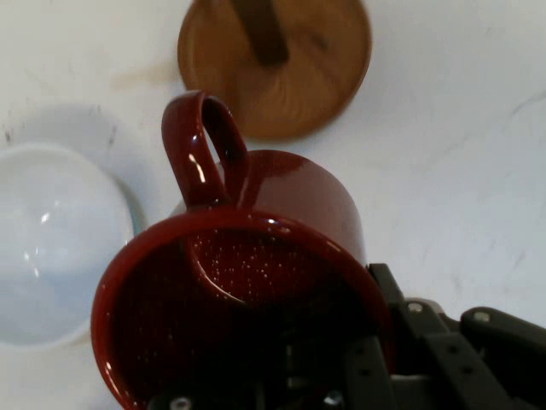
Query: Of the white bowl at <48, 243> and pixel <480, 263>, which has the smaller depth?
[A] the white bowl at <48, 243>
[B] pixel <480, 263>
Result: B
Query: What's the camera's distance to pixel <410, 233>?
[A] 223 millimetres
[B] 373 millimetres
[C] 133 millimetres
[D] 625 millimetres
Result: B
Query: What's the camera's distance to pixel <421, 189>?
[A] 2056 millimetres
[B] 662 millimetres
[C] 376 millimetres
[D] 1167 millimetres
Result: C
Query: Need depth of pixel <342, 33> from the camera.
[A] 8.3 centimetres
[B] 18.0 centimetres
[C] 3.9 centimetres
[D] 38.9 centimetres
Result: D
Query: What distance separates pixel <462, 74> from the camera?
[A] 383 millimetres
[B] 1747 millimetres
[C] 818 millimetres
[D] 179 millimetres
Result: A
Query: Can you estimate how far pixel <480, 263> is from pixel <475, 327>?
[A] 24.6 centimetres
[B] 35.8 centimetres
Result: A
